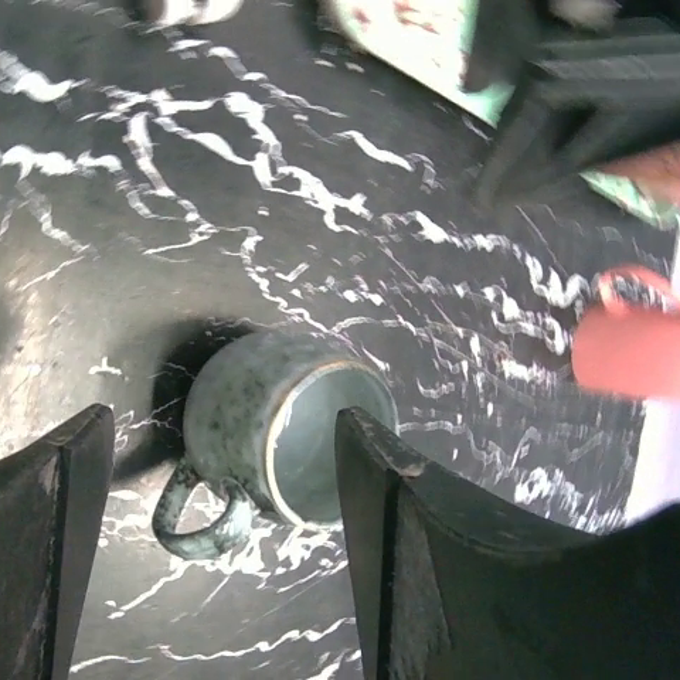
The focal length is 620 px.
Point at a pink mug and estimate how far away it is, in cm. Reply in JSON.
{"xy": [652, 353], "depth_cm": 48.1}
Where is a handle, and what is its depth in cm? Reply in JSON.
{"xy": [206, 544], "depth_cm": 28.5}
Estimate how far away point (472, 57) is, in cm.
23.9
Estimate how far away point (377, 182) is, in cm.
39.2
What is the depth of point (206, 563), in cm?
35.5
